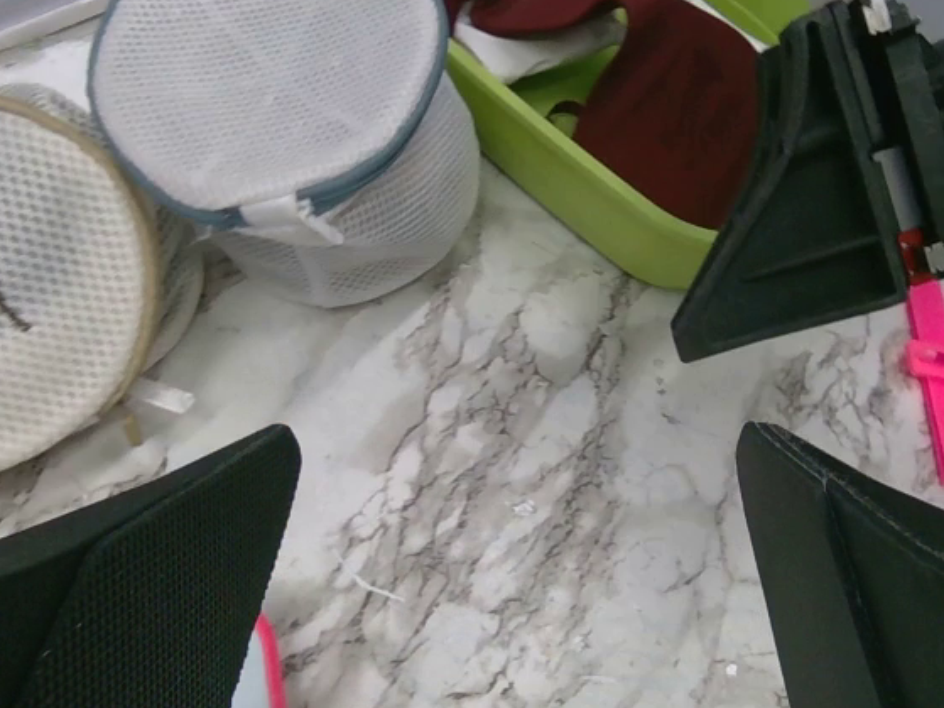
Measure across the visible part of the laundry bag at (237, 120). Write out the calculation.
Real span ≈ 17.0 cm
Edges: (98, 120), (472, 120)
Span in the image = 472 − 98 = 374 px
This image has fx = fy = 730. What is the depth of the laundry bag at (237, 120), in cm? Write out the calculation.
Distance from the camera = focal length × real span ÷ span in the image = 730 × 17.0 ÷ 374 = 33.2 cm
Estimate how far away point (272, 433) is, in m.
0.137
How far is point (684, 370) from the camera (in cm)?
42.7
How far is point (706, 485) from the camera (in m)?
0.390
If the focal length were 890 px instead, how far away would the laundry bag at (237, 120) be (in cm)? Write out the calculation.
Distance from the camera = focal length × real span ÷ span in the image = 890 × 17.0 ÷ 374 = 40.5 cm
